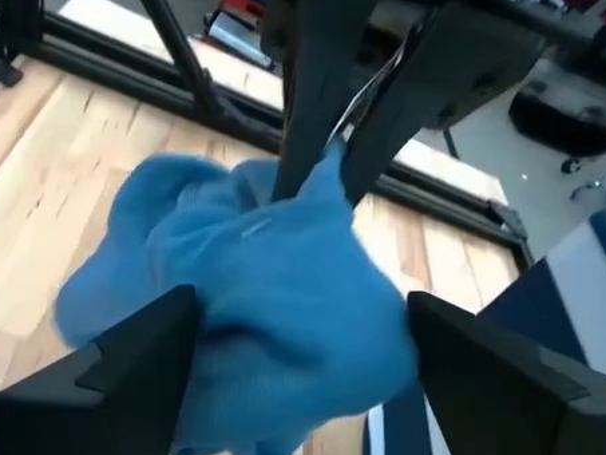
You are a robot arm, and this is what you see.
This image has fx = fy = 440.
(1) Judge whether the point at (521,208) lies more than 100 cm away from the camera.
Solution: Yep
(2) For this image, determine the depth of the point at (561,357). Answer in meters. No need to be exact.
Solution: 0.08 m
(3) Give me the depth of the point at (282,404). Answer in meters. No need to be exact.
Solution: 0.10 m
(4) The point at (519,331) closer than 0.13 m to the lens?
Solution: Nope
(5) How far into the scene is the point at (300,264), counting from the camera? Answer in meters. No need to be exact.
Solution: 0.11 m
